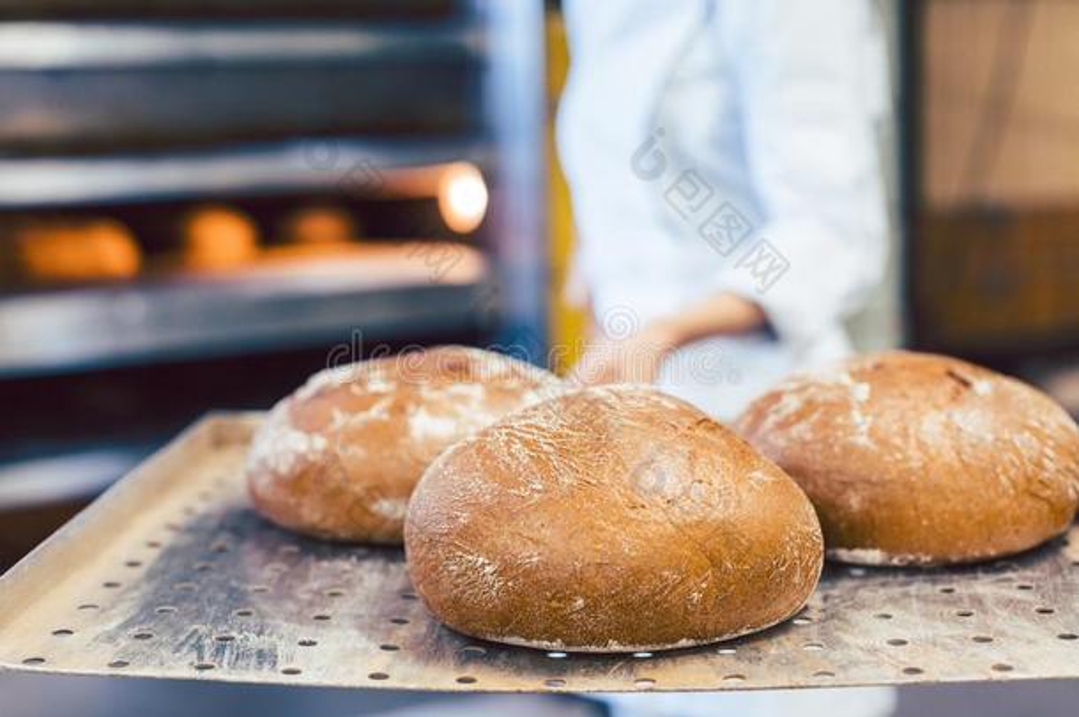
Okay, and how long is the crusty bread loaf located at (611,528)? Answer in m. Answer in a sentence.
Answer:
It's about 0.225m long.
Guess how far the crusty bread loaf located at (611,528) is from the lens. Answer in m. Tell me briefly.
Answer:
Roughly 1.090m from the viewpoint.
